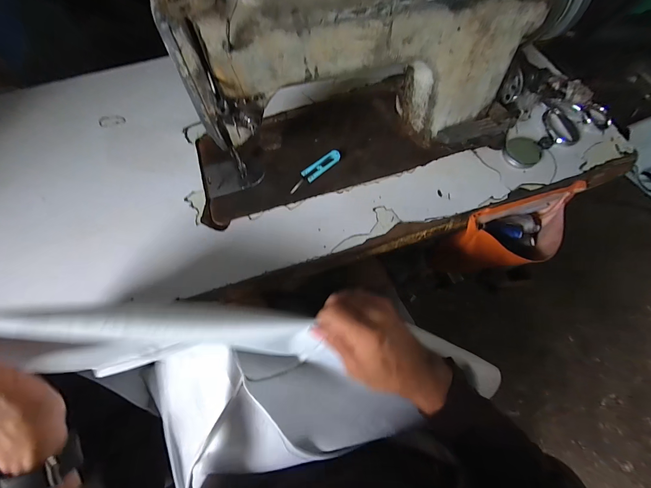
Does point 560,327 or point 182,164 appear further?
point 560,327

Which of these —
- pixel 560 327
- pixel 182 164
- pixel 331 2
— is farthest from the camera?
pixel 560 327

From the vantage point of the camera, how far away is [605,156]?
468mm

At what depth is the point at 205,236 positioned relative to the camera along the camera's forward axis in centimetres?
42.2

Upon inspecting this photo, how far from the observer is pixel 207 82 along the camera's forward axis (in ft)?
0.982

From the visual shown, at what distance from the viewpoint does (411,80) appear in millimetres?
415

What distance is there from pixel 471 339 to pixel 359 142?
941mm

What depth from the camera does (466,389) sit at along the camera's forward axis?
351 millimetres

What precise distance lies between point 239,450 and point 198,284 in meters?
0.240

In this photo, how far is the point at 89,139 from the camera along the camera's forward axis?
50.9 centimetres

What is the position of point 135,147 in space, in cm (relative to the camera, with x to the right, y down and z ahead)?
(-32.8, -16.6, 50.4)

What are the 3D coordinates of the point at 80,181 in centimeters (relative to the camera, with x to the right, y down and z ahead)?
(-39.9, -10.2, 47.6)

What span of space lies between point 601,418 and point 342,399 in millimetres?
1102

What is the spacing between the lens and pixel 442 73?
0.373 meters

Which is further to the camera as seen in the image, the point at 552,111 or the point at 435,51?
the point at 552,111

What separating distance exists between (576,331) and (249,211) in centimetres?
119.3

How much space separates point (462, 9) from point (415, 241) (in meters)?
0.279

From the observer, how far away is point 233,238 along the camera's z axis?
16.48 inches

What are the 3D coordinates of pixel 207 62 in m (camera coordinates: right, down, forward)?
(-0.113, -0.175, 0.282)

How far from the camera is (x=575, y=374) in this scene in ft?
3.152

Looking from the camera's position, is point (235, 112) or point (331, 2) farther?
point (235, 112)

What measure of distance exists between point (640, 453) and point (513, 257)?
102.1 cm

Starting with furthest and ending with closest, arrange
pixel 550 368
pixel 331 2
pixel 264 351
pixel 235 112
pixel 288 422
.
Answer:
pixel 550 368 → pixel 264 351 → pixel 288 422 → pixel 235 112 → pixel 331 2
